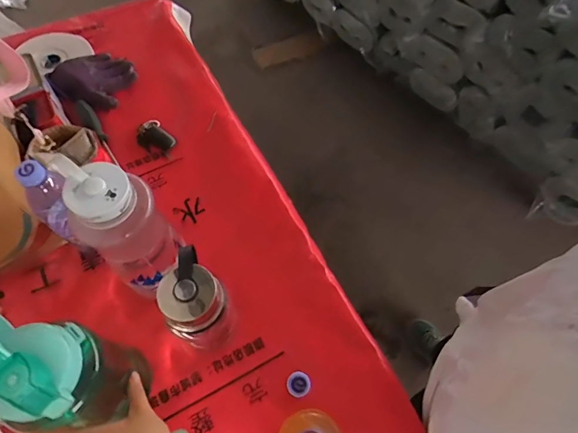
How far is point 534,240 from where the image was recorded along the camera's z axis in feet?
4.793

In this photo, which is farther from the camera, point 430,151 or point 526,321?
point 430,151

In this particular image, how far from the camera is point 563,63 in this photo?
1.001 metres

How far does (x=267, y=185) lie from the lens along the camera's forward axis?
701 millimetres

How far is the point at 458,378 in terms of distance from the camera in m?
0.357

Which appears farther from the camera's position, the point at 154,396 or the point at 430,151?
the point at 430,151

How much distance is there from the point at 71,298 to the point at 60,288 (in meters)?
0.026

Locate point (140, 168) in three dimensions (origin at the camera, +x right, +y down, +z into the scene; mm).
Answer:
(-270, -88, 719)

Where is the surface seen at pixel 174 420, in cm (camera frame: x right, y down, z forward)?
(-15.3, 27.3, 52.7)

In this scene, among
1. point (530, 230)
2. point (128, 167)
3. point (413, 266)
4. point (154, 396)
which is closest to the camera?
point (154, 396)

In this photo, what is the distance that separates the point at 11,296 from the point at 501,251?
5.170 feet

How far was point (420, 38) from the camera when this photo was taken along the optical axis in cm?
136.4

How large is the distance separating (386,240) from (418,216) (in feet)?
0.574

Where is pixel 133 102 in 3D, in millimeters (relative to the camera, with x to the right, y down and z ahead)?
(-318, -232, 806)

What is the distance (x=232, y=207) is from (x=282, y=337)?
0.779ft

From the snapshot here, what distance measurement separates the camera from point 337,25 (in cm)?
170.0

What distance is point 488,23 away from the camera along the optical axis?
108.5cm

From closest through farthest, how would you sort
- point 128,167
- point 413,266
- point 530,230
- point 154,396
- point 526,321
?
point 526,321, point 154,396, point 128,167, point 530,230, point 413,266

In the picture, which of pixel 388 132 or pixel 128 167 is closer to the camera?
pixel 128 167

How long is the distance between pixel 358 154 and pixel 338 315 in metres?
1.157

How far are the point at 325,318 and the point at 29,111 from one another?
558mm

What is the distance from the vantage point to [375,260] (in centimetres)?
171.9

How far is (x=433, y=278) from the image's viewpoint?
1637 millimetres
